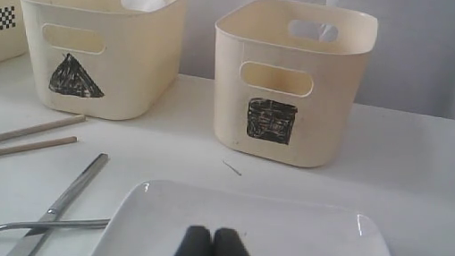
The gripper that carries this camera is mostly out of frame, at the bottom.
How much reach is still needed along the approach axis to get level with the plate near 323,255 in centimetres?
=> 22.0 cm
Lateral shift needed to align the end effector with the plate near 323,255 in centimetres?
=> Right 10.0 cm
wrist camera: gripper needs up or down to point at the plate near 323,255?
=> Down
